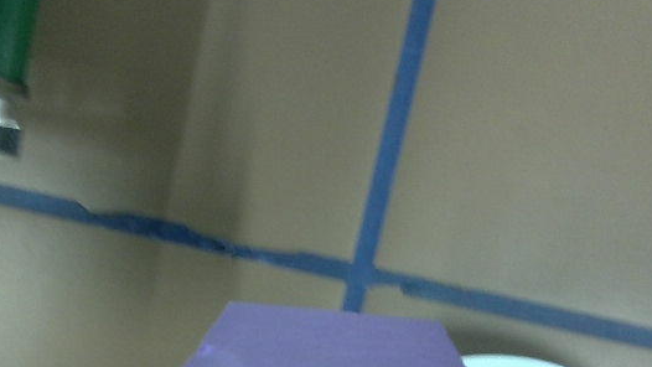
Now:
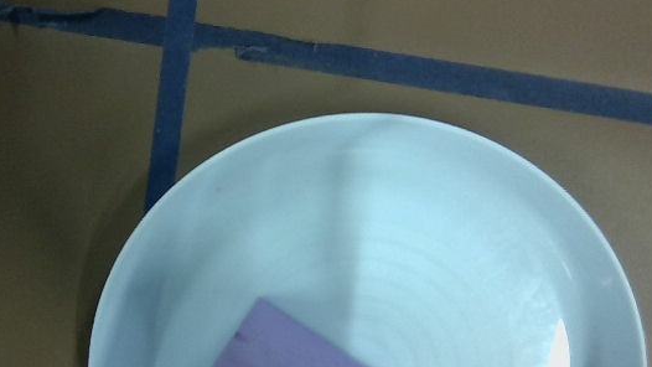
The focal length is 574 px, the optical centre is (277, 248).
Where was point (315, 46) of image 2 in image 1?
[462, 289]
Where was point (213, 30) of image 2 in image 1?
[386, 273]
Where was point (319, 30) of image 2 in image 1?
[466, 279]
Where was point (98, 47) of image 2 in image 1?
[297, 279]
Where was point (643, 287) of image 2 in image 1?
out of view
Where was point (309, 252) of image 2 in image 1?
out of view
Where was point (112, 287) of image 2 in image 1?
out of view
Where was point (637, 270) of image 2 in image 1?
out of view
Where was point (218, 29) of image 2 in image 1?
[390, 272]
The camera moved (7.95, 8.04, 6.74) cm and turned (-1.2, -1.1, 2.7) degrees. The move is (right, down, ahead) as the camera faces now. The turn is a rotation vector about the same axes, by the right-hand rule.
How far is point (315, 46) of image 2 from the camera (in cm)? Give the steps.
In image 1: (462, 289)
Lens distortion: small
Corrected for the turn = (462, 289) rotated by (1.2, 1.1, -2.7) degrees = (475, 268)
Disparity in y = 268 − 46 = 222 px
Pixels from centre = 268 − 248 = 20 px
Depth = (focal length × move down − pixels from centre × move ahead) ÷ disparity = (574 × 8.04 − 20 × 6.74) ÷ 222 = (4614.96 − 134.8) ÷ 222 = 4480.16 ÷ 222 = 20.2 cm
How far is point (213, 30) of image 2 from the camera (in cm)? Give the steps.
In image 1: (386, 273)
Lens distortion: small
Corrected for the turn = (386, 273) rotated by (1.2, 1.1, -2.7) degrees = (398, 256)
Disparity in y = 256 − 30 = 226 px
Pixels from centre = 256 − 248 = 8 px
Depth = (focal length × move down − pixels from centre × move ahead) ÷ disparity = (574 × 8.04 − 8 × 6.74) ÷ 226 = (4614.96 − 53.92) ÷ 226 = 4561.04 ÷ 226 = 20.2 cm
